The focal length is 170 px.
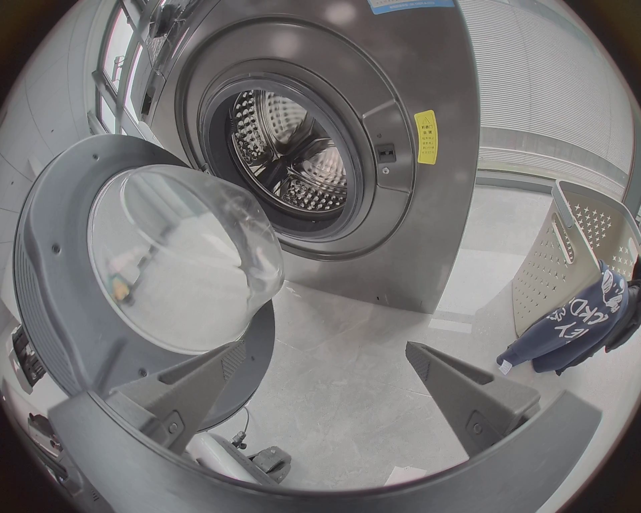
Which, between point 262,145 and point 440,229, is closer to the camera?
point 440,229

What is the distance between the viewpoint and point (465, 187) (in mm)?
152

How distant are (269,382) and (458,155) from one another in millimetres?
722

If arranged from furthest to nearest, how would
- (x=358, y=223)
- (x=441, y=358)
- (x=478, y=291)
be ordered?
(x=478, y=291) → (x=358, y=223) → (x=441, y=358)

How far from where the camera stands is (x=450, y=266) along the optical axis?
0.855 ft

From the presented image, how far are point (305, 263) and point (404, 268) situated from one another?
0.273 meters

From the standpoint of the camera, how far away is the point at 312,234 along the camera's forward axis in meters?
0.370

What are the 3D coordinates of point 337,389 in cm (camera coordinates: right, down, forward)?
(4.8, 38.4, 42.4)

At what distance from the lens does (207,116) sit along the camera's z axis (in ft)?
0.666

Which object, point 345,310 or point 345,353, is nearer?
point 345,353

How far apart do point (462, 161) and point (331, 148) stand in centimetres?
43.5

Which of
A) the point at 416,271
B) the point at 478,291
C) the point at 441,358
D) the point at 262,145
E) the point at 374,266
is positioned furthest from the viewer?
the point at 262,145

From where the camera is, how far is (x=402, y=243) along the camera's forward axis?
0.272 m

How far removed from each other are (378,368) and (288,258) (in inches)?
16.39

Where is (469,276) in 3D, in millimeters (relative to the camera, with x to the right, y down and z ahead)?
(488, 66, 463)

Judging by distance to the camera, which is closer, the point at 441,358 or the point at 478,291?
the point at 441,358

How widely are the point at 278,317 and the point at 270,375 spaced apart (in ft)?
0.729

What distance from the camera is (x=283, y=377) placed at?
501 mm

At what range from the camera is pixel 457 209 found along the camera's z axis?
178 mm

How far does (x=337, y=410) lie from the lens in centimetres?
38.5

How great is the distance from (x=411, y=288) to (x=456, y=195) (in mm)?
258

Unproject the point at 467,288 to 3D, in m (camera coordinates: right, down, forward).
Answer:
(0.463, 0.103, 0.445)

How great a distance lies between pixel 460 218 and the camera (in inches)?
7.28
